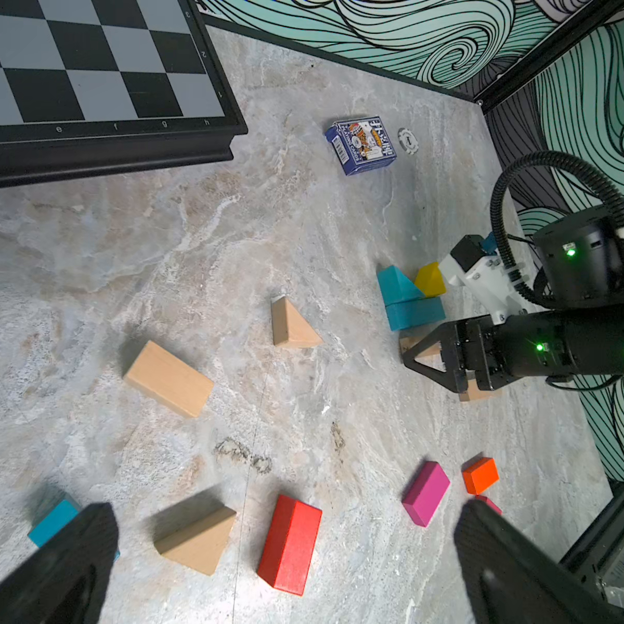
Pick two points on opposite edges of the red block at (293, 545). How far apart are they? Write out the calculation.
True span ≈ 3.8 cm
Edge pixels: (267, 538), (312, 551)
Apparent span = √((312 - 267)² + (551 - 538)²) = 47 px
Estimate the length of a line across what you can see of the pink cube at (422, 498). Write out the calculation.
True span ≈ 6.1 cm
Edge pixels: (412, 518), (440, 467)
Apparent span = √((440 - 412)² + (518 - 467)²) = 58 px
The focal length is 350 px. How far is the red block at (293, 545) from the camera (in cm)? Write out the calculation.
Distance = focal length · true span / apparent span = 350 · 3.8 / 47 = 28.3 cm
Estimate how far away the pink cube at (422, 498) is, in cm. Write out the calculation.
Distance = focal length · true span / apparent span = 350 · 6.1 / 58 = 36.8 cm
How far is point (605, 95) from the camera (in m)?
0.57
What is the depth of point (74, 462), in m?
0.24
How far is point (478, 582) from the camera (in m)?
0.08
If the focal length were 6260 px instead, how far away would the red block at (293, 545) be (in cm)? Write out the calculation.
Distance = focal length · true span / apparent span = 6260 · 3.8 / 47 = 506.1 cm
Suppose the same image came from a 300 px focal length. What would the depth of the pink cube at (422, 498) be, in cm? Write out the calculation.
Distance = focal length · true span / apparent span = 300 · 6.1 / 58 = 31.6 cm
